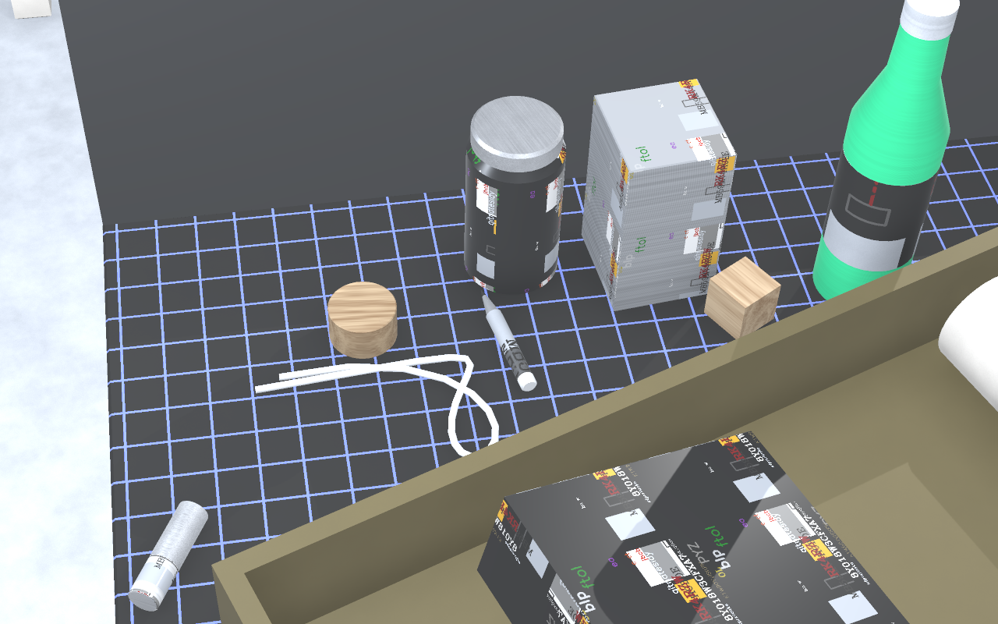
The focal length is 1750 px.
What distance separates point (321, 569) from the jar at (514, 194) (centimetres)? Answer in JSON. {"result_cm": 26.6}
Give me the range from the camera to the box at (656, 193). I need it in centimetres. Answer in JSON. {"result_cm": 105.5}
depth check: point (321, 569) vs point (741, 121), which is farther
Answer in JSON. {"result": "point (741, 121)"}
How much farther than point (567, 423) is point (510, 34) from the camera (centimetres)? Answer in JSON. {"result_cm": 25.7}
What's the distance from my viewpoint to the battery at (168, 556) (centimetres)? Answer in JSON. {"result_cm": 97.2}
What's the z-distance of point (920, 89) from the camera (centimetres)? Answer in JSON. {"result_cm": 101.0}
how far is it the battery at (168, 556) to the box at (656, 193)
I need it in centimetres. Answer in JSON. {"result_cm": 35.8}
